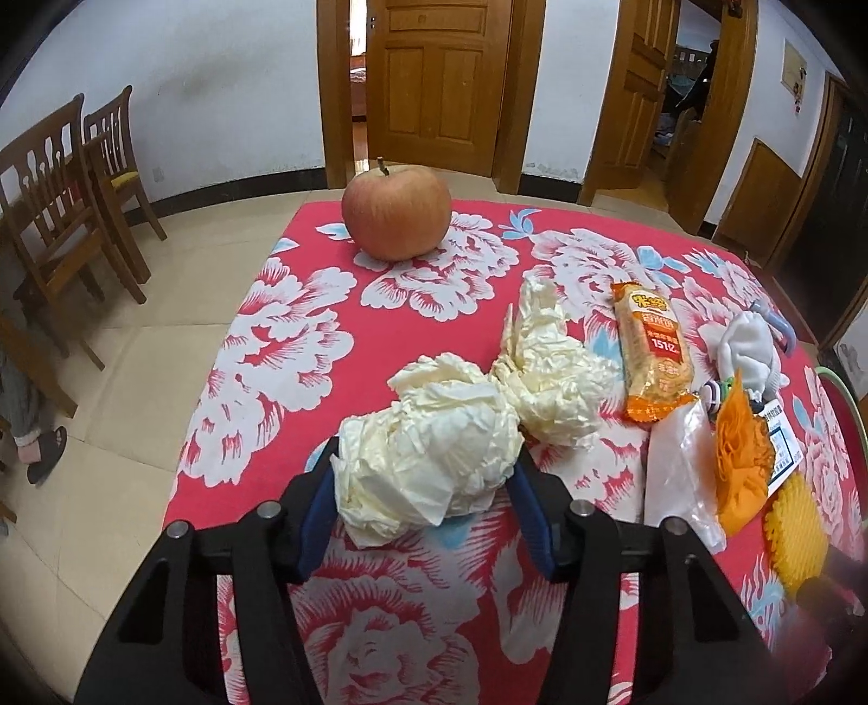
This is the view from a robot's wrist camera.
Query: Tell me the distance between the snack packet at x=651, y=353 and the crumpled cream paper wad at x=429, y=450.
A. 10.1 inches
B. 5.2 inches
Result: B
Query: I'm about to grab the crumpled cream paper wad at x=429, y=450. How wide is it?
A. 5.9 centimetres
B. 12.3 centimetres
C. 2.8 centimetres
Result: A
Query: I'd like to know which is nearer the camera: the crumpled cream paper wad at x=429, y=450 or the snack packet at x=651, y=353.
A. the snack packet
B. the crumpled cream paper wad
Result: B
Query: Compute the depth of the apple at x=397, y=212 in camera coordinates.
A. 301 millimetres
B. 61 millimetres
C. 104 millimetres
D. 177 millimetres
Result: D
